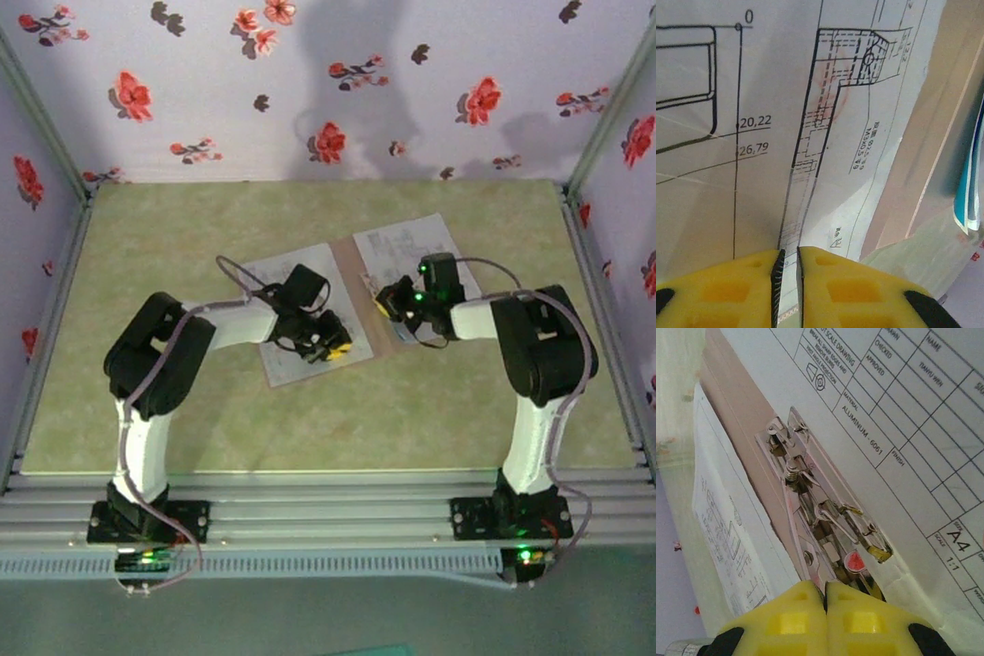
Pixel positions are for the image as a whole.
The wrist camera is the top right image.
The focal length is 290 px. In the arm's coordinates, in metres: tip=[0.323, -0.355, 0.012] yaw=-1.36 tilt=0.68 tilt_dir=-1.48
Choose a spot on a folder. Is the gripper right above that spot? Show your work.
Folder: pixel (933, 121)
Going straight down, the gripper lands at: (786, 242)
Offset right in the image ≈ 0.070 m
Offset up in the image ≈ 0.023 m
Image right, in the arm's axes = (cos(yaw), sin(yaw)) = (cos(-1.36), sin(-1.36)) = (0.209, -0.978)
Image up, in the arm's axes = (-sin(yaw), cos(yaw)) = (0.978, 0.209)
Move = offset right · image right + offset up · image up = 0.070 · (0.209, -0.978) + 0.023 · (0.978, 0.209) = (0.037, -0.064) m
Goal = tip + move = (0.323, -0.355) + (0.037, -0.064) = (0.360, -0.419) m
Distance to move = √(0.037² + (-0.064)²) = 0.074 m
Lined up (within 0.02 m)? 0.074 ≥ 0.02, so no
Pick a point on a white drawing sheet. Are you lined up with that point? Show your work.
White drawing sheet: pixel (657, 62)
Going straight down, the gripper lands at: (786, 242)
Offset right in the image ≈ -0.027 m
Offset up in the image ≈ 0.064 m
Image right, in the arm's axes = (cos(yaw), sin(yaw)) = (cos(-1.36), sin(-1.36)) = (0.209, -0.978)
Image up, in the arm's axes = (-sin(yaw), cos(yaw)) = (0.978, 0.209)
Move = offset right · image right + offset up · image up = -0.027 · (0.209, -0.978) + 0.064 · (0.978, 0.209) = (0.057, 0.040) m
Goal = tip + move = (0.323, -0.355) + (0.057, 0.040) = (0.380, -0.315) m
Distance to move = √(0.057² + 0.040²) = 0.070 m
Lined up (within 0.02 m)? 0.070 ≥ 0.02, so no
